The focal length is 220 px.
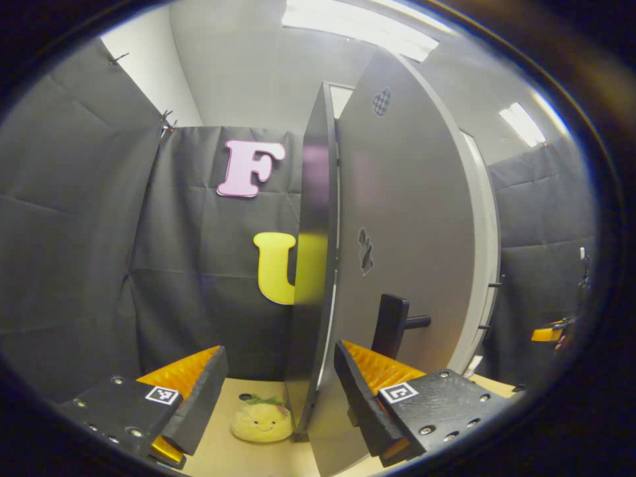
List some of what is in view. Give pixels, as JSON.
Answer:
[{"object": "yellow plush toy", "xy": [261, 423]}]

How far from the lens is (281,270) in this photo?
0.798 metres

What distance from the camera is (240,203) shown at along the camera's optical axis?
817mm

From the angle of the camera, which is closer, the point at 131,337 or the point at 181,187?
the point at 131,337

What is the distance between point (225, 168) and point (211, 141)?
211 millimetres

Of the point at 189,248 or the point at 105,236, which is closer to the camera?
the point at 105,236

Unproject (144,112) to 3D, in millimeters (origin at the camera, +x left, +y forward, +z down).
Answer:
(754, 550, -688)

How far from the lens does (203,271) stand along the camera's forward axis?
2.374 feet

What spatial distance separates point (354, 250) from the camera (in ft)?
1.075

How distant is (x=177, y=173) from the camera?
2.426 feet

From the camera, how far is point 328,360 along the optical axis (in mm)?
346

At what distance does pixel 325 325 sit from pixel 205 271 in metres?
0.589

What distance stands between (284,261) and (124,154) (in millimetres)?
842

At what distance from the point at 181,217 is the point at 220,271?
0.300 meters

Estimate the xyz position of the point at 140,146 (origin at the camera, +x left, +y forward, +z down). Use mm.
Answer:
(742, 586, -474)

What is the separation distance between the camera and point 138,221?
62.8cm

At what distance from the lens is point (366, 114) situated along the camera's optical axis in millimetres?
286
